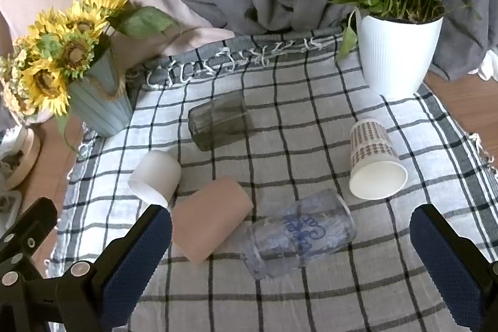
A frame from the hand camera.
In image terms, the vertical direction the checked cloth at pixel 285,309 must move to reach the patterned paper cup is up.
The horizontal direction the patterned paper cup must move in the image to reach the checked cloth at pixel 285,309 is left.
